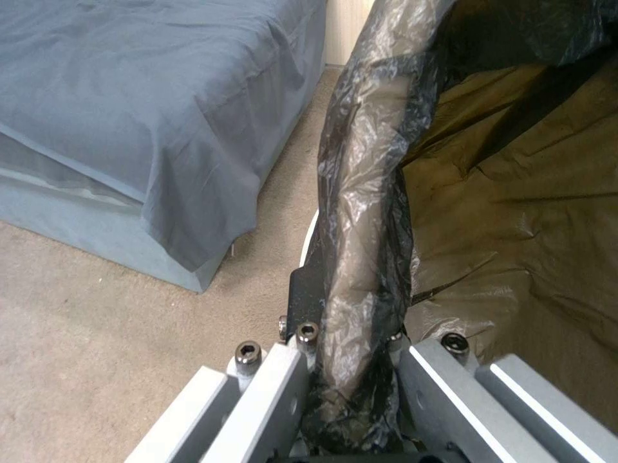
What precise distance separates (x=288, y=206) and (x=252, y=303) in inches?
7.93

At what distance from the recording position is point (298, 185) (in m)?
0.753

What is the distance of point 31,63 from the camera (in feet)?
1.665

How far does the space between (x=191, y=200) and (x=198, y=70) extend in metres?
0.150

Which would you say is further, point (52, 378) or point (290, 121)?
point (290, 121)

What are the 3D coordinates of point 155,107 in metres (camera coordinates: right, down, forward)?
(-0.201, -0.128, 0.411)

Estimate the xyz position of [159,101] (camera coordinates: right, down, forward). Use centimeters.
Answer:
(-20.0, -13.6, 41.9)

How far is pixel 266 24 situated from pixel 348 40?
505 millimetres

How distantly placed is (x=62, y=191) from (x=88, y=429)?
0.944ft

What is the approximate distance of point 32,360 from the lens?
0.528m

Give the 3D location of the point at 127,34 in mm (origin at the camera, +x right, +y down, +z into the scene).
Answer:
(-324, -272, 557)

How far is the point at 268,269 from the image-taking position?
63.1cm

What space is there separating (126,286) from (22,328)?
17.1cm

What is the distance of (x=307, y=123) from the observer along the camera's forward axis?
34.98 inches

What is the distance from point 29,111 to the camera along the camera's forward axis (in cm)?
42.9

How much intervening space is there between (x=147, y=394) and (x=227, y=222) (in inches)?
9.92

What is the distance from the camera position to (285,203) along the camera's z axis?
2.380 feet

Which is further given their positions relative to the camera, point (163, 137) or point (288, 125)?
point (288, 125)

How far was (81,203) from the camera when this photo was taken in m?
0.524

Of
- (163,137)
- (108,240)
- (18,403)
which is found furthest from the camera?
(108,240)

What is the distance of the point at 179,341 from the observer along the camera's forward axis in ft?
1.835

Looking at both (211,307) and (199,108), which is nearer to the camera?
(199,108)

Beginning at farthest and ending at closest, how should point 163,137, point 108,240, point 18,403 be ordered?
1. point 108,240
2. point 18,403
3. point 163,137
